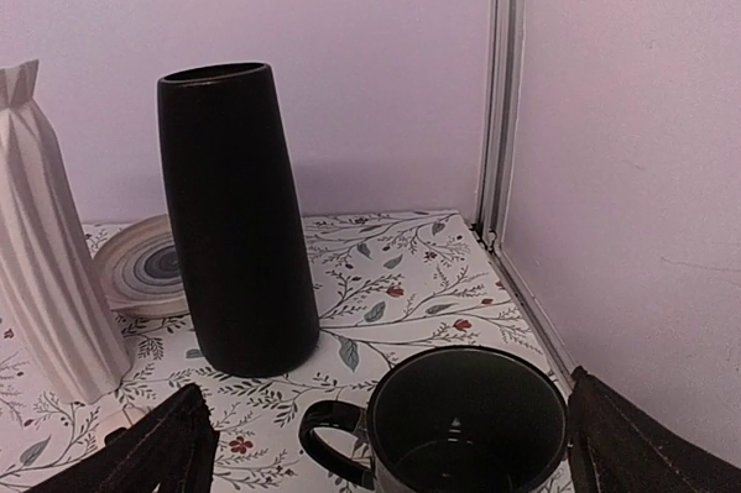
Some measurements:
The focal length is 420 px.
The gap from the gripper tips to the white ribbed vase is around 237 mm.
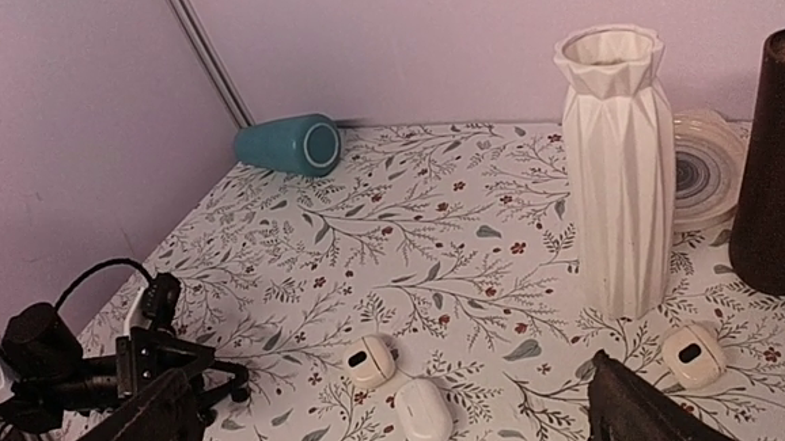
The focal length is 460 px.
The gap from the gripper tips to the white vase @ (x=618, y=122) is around 219 mm.
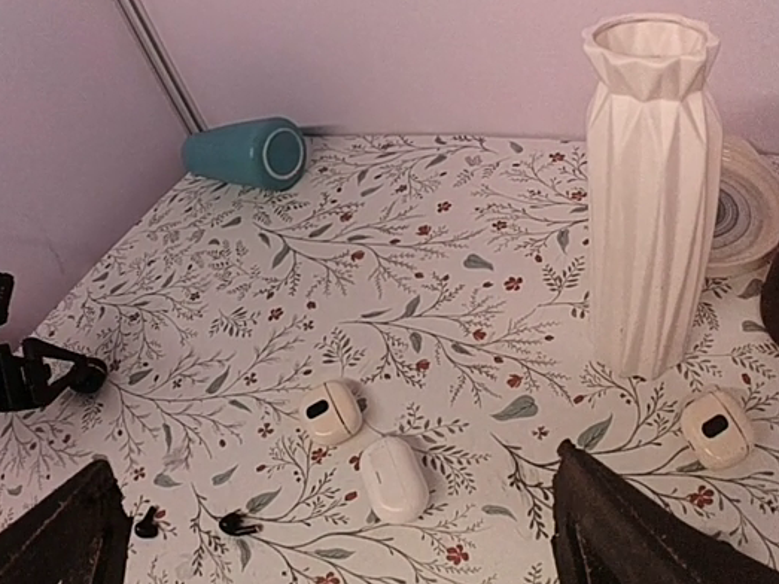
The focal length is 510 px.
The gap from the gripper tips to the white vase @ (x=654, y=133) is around 206 mm.
